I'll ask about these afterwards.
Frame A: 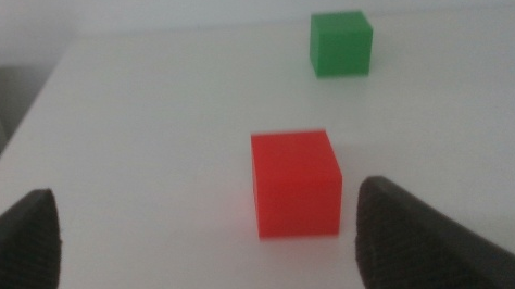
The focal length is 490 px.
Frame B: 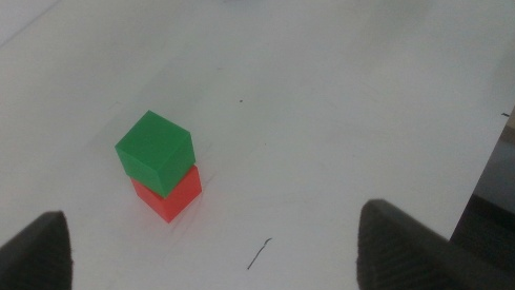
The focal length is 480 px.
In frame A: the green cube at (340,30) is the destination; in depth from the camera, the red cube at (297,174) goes farther
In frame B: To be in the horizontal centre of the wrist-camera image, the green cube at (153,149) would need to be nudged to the right.
